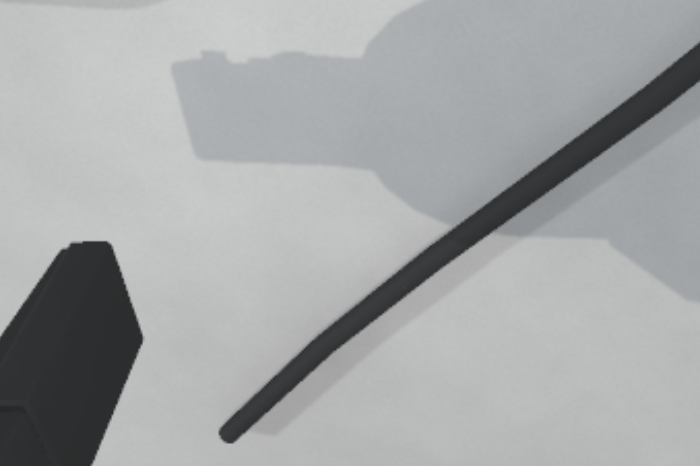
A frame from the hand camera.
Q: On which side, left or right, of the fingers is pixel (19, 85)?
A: Left
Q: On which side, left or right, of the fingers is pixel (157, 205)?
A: Left
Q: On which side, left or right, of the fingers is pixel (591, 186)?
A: Right
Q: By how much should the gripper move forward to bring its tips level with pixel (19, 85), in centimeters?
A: 6.5 centimeters
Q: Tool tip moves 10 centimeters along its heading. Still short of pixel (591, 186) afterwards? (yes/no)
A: No
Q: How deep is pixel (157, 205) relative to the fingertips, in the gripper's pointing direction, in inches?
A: 2.5 inches
